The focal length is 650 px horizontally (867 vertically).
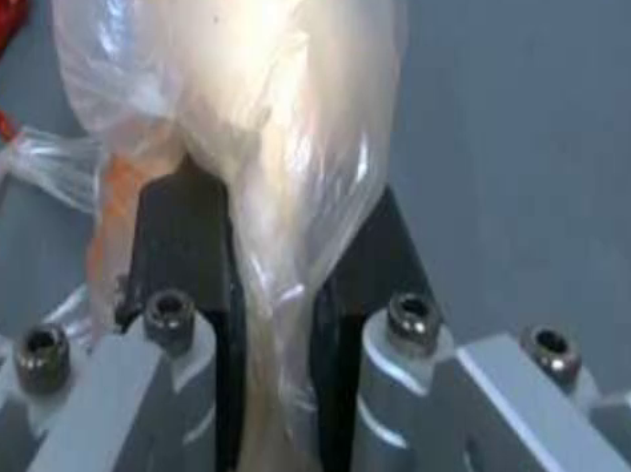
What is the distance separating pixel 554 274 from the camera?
0.456 ft

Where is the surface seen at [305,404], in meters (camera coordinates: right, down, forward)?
(-0.002, 0.019, 0.104)

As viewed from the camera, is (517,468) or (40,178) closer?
(517,468)

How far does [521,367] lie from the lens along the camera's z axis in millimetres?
83

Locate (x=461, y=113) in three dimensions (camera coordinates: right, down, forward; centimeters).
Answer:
(3.4, -2.2, 16.1)

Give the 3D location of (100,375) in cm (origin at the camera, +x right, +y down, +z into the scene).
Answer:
(-2.5, 1.2, 7.5)

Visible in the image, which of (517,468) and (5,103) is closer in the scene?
(517,468)

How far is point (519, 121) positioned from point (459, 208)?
0.026 m

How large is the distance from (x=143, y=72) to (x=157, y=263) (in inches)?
1.39

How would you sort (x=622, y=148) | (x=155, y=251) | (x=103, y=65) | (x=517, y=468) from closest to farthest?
(x=517, y=468)
(x=155, y=251)
(x=103, y=65)
(x=622, y=148)

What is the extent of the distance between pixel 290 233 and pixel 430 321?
23 millimetres

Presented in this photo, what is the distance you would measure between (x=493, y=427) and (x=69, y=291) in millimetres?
92

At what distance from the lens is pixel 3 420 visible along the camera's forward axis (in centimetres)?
7.2

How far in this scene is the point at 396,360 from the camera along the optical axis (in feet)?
0.301

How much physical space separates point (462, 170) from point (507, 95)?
2.3 cm

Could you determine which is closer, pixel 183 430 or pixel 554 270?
pixel 183 430

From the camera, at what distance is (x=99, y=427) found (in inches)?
2.71

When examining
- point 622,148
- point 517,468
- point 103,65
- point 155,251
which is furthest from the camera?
point 622,148

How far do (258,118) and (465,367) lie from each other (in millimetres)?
45

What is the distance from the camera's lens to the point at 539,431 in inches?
2.98

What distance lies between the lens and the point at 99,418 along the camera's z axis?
70 mm

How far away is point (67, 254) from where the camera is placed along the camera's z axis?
0.457ft

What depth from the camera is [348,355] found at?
98mm
